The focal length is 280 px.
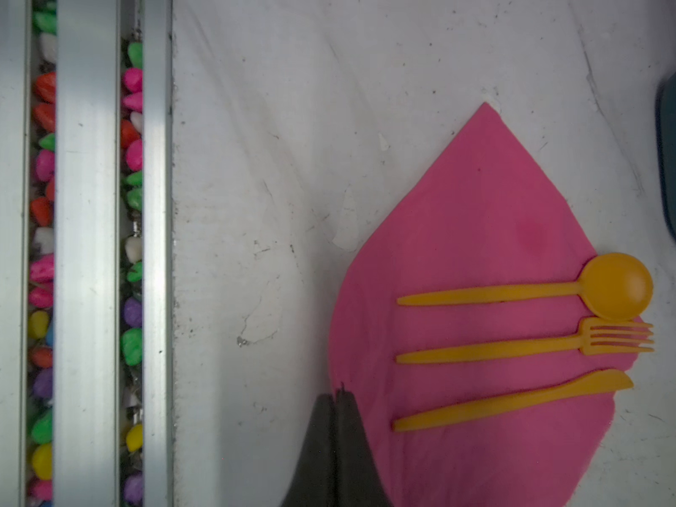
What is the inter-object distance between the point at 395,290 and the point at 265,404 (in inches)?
3.11

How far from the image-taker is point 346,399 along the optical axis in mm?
89

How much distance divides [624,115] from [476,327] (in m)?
0.20

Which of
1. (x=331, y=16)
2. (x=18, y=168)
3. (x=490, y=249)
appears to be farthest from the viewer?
(x=490, y=249)

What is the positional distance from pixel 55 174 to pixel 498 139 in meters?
0.22

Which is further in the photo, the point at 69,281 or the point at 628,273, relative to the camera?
the point at 628,273

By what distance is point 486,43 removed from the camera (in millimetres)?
174

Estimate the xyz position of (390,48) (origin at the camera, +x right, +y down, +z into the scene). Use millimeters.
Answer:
(28, -104, 153)

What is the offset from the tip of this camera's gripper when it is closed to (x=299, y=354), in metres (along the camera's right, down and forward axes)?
(-0.015, -0.004, 0.038)

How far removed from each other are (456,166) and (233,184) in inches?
4.74

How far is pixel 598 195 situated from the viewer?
0.668 feet

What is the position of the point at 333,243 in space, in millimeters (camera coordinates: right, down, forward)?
(-3, -5, 140)

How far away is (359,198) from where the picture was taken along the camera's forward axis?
0.14 m

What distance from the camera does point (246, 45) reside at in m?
0.13

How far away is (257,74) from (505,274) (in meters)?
0.17

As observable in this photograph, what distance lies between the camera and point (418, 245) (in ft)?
0.50

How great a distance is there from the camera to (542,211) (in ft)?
0.60

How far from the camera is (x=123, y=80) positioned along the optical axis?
4.69 inches

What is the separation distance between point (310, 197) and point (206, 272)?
0.184ft

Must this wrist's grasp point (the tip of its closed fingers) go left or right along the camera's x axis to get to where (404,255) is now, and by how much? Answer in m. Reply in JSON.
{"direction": "right", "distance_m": 0.038}

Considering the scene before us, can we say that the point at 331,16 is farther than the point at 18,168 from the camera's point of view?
Yes

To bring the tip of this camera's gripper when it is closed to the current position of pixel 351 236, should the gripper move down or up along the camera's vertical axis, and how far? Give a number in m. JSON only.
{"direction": "up", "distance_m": 0.056}

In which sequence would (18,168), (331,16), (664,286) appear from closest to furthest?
(18,168), (331,16), (664,286)

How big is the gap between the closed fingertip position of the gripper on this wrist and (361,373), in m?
0.05

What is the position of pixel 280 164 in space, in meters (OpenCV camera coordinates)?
(-0.027, -0.039, 0.132)

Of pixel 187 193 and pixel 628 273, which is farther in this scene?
pixel 628 273

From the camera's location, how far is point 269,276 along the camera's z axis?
130 millimetres
